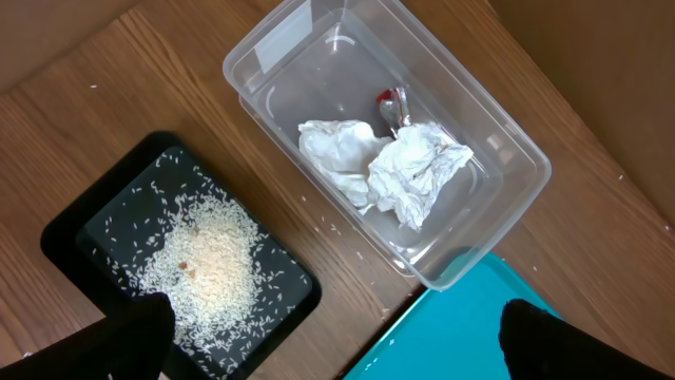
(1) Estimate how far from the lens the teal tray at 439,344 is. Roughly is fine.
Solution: approximately 43 cm
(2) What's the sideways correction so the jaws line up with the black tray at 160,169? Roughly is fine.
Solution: left: 22 cm
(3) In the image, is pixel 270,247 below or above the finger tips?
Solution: above
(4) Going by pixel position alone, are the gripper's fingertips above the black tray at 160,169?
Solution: no
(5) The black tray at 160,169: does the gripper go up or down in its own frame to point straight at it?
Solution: down
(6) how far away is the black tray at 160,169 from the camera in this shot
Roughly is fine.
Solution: approximately 41 cm
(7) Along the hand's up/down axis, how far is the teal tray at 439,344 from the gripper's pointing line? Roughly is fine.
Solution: down: 29 cm
